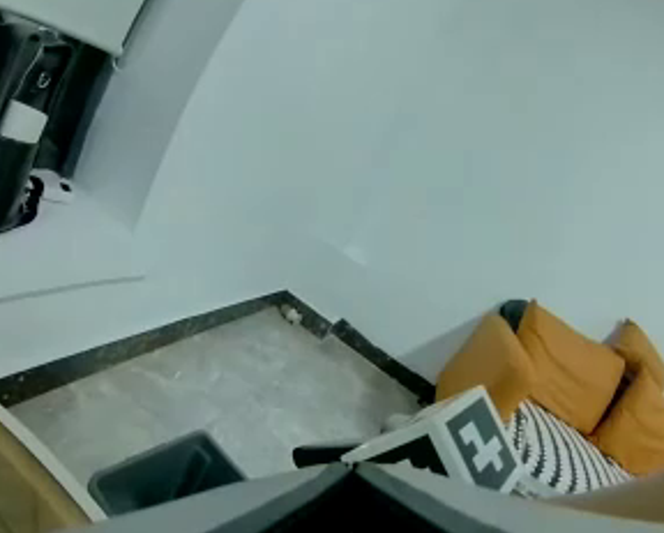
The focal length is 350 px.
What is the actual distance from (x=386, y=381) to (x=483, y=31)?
1.584 metres

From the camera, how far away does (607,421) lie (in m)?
1.070

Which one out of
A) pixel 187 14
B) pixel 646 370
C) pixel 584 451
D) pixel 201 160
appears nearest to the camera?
pixel 187 14

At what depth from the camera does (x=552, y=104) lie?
1201mm

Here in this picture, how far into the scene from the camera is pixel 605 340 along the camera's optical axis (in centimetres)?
123.2

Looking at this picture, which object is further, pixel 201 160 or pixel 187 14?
pixel 201 160

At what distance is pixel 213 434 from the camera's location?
792 millimetres

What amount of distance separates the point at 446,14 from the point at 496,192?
0.717 meters

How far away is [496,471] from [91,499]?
0.251m

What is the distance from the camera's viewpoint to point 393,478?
88 mm

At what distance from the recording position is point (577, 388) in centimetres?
109.4

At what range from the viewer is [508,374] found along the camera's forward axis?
0.800m

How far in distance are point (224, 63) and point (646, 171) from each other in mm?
1560

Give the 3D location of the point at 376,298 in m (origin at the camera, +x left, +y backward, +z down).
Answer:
(-0.198, -1.524, 0.142)

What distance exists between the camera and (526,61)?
3.957ft

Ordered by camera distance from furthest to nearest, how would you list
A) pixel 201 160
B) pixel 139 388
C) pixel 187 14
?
pixel 139 388 → pixel 201 160 → pixel 187 14

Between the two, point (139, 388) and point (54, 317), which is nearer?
point (54, 317)

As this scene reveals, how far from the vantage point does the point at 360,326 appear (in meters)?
1.566

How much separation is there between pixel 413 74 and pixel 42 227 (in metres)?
1.295

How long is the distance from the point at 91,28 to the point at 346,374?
135.1 centimetres

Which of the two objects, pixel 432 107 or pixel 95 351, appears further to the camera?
pixel 432 107

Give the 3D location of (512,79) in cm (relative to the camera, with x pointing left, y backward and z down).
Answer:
(-71.7, -123.4, -76.9)

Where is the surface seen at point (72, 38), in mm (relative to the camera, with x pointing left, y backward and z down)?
(458, -488, -411)
